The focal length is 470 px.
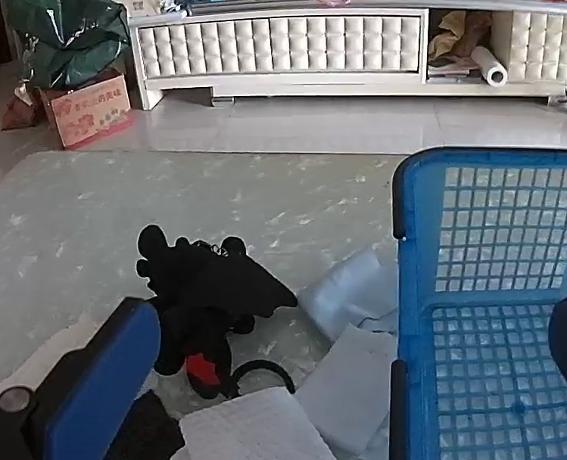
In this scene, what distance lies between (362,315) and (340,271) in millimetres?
47

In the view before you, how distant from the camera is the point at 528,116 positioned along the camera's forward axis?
1.51 metres

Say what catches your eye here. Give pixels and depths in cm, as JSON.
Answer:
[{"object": "plush toy", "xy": [202, 301], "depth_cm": 33.6}]

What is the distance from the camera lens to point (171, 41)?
5.424 feet

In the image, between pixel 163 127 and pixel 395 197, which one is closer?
pixel 395 197

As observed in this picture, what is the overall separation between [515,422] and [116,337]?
281mm

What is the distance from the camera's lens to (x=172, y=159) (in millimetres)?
613

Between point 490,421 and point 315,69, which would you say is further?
point 315,69

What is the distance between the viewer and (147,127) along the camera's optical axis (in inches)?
67.14

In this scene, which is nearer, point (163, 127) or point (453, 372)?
point (453, 372)

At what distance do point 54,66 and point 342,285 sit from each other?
1661mm

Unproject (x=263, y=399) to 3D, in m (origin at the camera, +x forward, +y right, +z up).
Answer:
(0.269, -0.014, -0.102)

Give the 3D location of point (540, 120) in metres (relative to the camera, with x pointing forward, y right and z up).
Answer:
(1.477, 0.932, 0.384)

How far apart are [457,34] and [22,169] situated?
63.85 inches

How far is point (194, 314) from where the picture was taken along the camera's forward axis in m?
0.33

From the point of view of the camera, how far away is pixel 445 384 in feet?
1.00

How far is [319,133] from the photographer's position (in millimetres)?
1533

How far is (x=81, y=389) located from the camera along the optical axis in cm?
7.8
